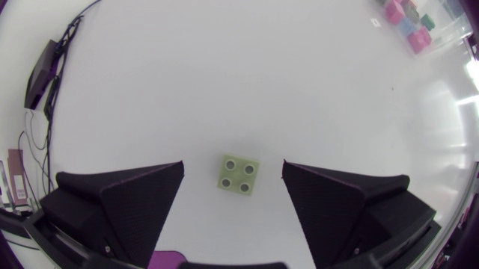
For a two-finger grasp, how wide is the lime duplo brick?
=> 3.2 cm
How far away does the lime duplo brick sit from the point where this was shot?
=> 14.3 cm
